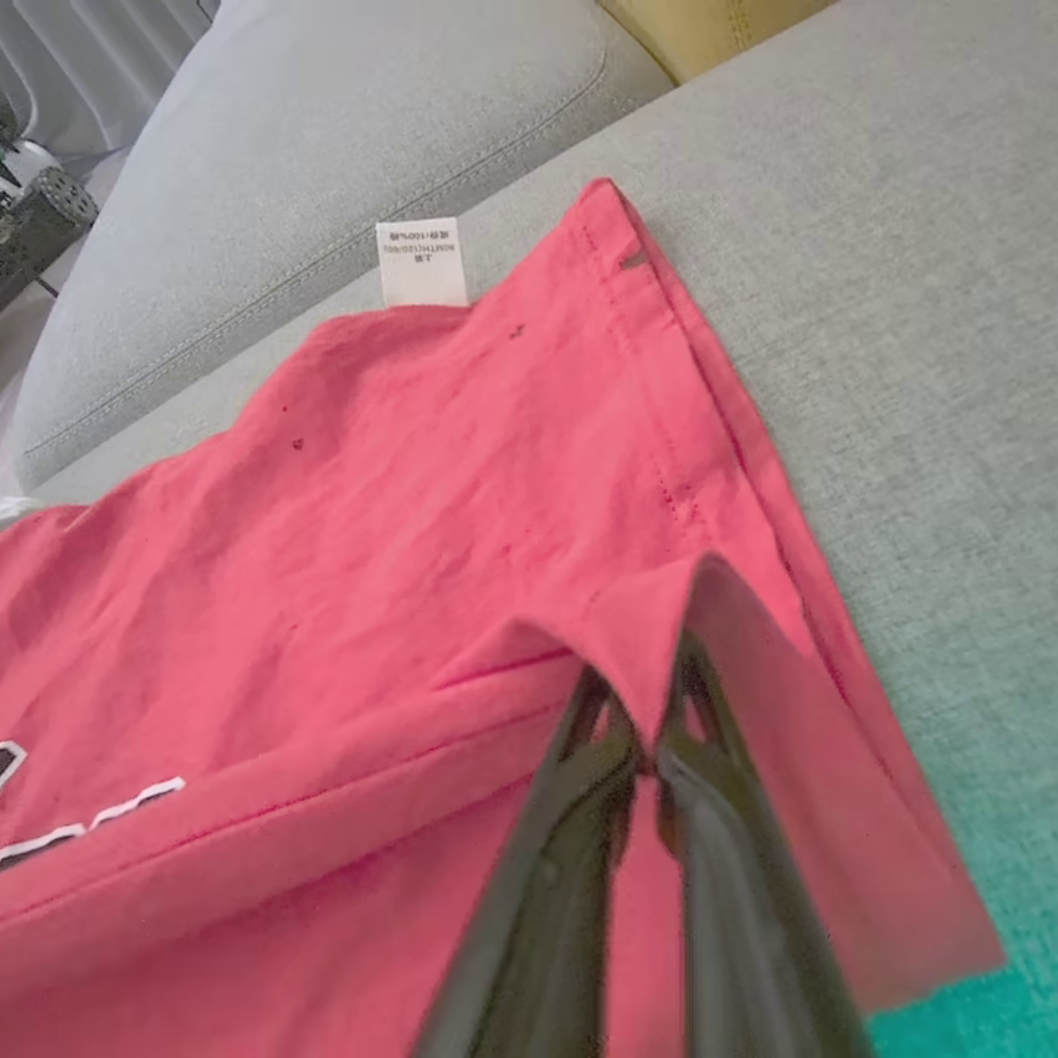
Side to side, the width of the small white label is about 2.5 cm.
